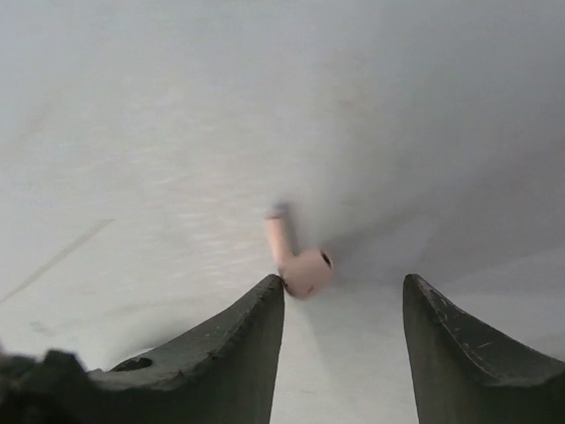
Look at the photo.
(1) Could you estimate how far the seated earbud is from the camera? [centimetres] Just the number.
Solution: 15.0
(2) Horizontal alignment with the seated earbud requires moving which way, left or right?
Solution: left
